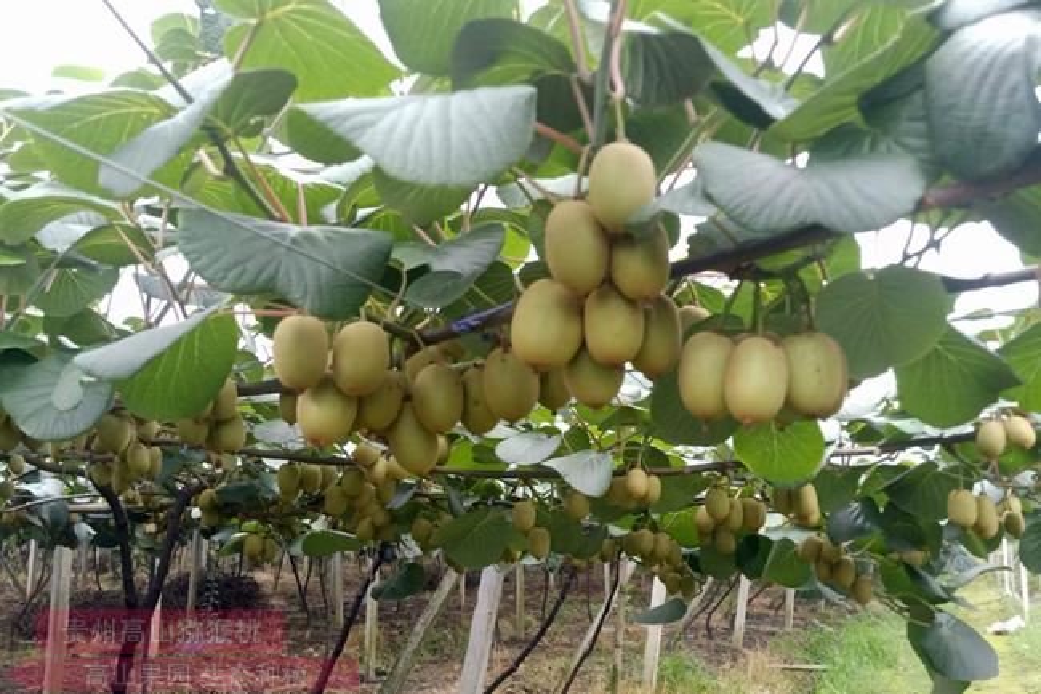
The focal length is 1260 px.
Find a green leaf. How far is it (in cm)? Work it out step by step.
Position in the image: (438, 132)
Edges: (298, 108), (530, 133)
Size in the image = √((530 − 298)² + (133 − 108)²) = 233 px
Physical size ≈ 15.2 cm
Distance = focal length × physical size ÷ size in the image = 1260 × 15.2 ÷ 233 = 82.2 cm
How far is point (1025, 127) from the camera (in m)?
0.789
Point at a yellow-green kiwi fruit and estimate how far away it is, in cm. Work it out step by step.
Position in the image: (575, 247)
Edges: (566, 201), (586, 294)
Size in the image = √((586 − 566)² + (294 − 201)²) = 95 px
Physical size ≈ 6.5 cm
Distance = focal length × physical size ÷ size in the image = 1260 × 6.5 ÷ 95 = 86.2 cm
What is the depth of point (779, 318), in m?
1.072
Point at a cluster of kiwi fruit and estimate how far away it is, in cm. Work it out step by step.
Position in the image: (599, 287)
Edges: (583, 403), (622, 143)
Size in the image = √((622 − 583)² + (403 − 143)²) = 263 px
Physical size ≈ 18.3 cm
Distance = focal length × physical size ÷ size in the image = 1260 × 18.3 ÷ 263 = 87.7 cm
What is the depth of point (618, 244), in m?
0.861
